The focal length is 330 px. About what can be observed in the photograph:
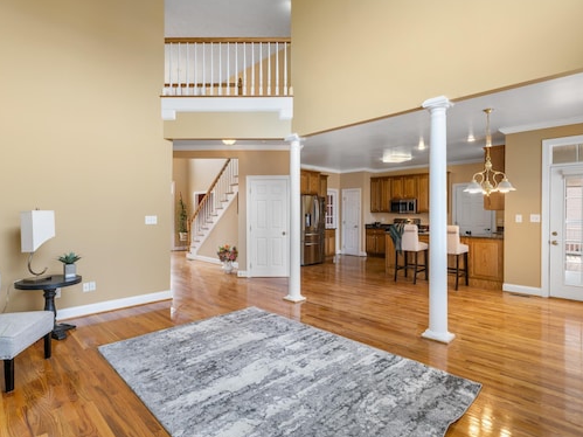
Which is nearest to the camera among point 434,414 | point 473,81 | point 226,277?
point 434,414

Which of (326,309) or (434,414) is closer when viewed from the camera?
(434,414)

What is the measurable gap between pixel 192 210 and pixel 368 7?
363 inches

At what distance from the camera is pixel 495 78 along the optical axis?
3068 millimetres

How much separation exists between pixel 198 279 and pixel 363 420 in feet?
16.2

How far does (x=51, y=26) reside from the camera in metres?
3.87

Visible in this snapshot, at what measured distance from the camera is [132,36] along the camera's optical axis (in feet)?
15.0

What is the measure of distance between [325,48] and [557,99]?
2.95 metres

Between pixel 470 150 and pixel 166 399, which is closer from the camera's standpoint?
pixel 166 399

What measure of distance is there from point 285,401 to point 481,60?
3.43 meters

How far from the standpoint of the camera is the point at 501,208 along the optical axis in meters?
6.05

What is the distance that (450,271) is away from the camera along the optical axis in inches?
249

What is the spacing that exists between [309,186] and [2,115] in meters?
6.08

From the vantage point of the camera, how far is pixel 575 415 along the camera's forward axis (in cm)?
233

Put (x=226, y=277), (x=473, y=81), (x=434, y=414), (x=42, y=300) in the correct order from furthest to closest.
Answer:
(x=226, y=277), (x=42, y=300), (x=473, y=81), (x=434, y=414)

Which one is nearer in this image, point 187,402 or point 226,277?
point 187,402

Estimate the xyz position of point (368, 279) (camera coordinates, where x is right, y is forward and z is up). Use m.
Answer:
(1.52, 6.64, -1.22)

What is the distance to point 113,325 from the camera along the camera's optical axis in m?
3.88

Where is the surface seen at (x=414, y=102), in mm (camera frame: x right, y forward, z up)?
(1321, 3619, 1260)

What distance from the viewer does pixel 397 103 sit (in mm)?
3745

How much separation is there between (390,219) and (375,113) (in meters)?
6.69

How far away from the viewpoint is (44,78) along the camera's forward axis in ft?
12.6

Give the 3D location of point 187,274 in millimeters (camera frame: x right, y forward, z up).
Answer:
(-2308, 7138, -1225)
